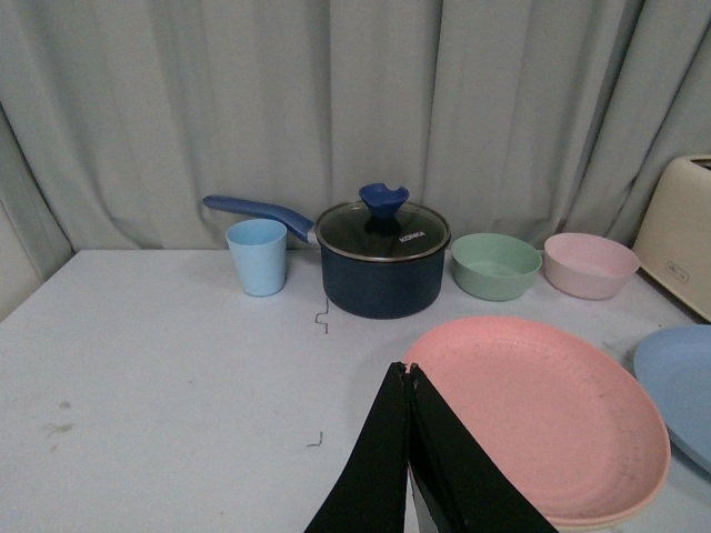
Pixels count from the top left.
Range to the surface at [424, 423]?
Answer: 78 mm.
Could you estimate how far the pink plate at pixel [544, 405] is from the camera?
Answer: 421 mm.
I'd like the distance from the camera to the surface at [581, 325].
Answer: 541 mm.
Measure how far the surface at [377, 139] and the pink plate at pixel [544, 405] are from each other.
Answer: 368 mm.
